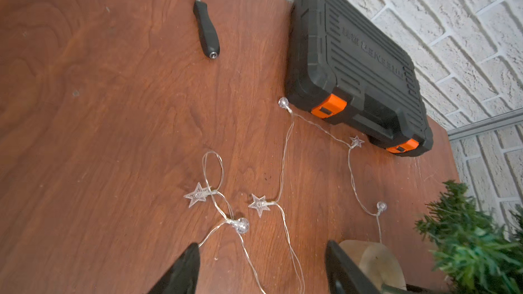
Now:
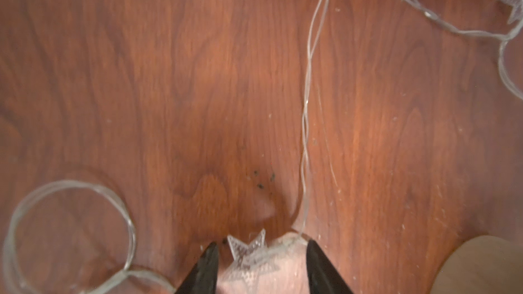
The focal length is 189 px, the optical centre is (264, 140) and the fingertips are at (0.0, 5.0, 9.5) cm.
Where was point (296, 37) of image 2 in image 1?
[283, 134]
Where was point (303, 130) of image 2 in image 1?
[282, 164]
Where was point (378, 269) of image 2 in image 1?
[307, 236]
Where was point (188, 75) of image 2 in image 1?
[250, 136]
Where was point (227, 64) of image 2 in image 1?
[262, 136]
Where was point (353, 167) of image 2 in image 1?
[298, 185]
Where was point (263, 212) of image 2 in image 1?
[265, 189]
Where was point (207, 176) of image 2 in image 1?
[249, 168]
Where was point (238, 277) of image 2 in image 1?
[255, 208]
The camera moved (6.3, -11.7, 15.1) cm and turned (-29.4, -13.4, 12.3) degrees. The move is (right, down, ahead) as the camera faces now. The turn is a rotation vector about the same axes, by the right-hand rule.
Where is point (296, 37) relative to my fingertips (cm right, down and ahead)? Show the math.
In image 1: (283, 134)
Lens distortion: small
Without the rotation = (283, 134) rotated by (29.4, 13.4, -12.3) degrees = (324, 11)
Disparity in x = 324 − 296 = 28 px
Pixels from centre = 324 − 264 = 60 px
Depth = (focal length × move right − pixels from centre × move ahead) / disparity = (189 × 6.3 − 60 × 15.1) / 28 = (1190.7 − 906) / 28 = 284.7 / 28 = 10.2 cm
Right of the camera ≈ 1.7 cm
Down from the camera ≈ -5.2 cm
Offset = (right, down, depth) − fingertips = (1.7, -5.2, 10.2) − (0.0, 5.0, 9.5) = (1.7, -10.2, 0.7) cm
Between the fingers? no
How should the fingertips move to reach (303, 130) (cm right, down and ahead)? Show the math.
In image 1: (282, 164)
Lens distortion: small
Without the rotation = (282, 164) rotated by (29.4, 13.4, -12.3) degrees = (326, 51)
Disparity in y = 51 − 130 = -79 px
Pixels from centre = 51 − 140 = -89 px
Depth = (focal length × move down − pixels from centre × move ahead) / disparity = (189 × (-11.7) − (-89) × 15.1) / (-79) = (-2211.3 − (-1343.9)) / (-79) = -867.4 / (-79) = 11.0 cm
Right of the camera = (x − centre x) × depth / focal length = (303 − 264) × 11.0 / 189 = 2.3 cm
Down from the camera = (y − centre y) × depth / focal length = (130 − 140) × 11.0 / 189 = -0.6 cm
Offset = (right, down, depth) − fingertips = (2.3, -0.6, 11.0) − (0.0, 5.0, 9.5) = (2.3, -5.6, 1.5) cm
Between the fingers? no
